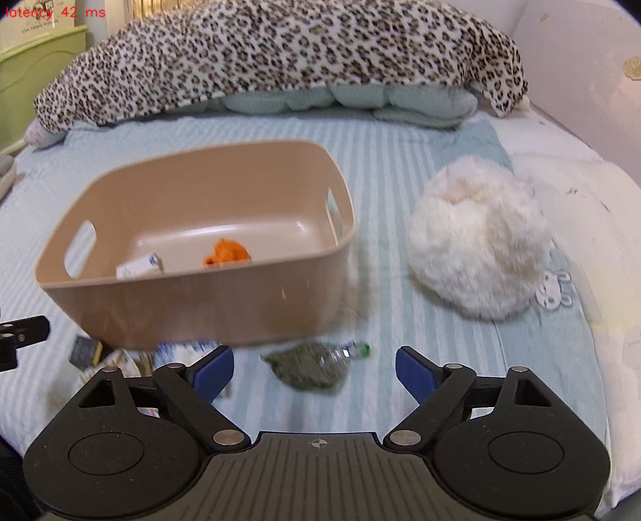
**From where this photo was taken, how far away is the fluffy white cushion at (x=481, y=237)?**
267 millimeters

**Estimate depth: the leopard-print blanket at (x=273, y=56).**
550 millimeters

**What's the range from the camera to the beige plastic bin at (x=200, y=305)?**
209 millimeters

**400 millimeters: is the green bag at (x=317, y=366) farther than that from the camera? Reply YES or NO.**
NO

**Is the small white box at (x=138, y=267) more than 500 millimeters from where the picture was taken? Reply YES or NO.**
NO

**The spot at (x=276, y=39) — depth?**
519 millimeters

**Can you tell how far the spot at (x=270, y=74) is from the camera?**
586 millimeters

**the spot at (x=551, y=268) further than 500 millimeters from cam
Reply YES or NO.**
NO

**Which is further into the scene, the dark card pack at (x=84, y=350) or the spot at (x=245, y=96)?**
the spot at (x=245, y=96)

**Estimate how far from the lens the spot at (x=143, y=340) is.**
243 millimeters

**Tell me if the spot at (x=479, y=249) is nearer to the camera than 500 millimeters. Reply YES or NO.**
YES

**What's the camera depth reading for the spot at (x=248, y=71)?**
582 millimeters

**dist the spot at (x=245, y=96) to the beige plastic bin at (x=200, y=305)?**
662 millimeters

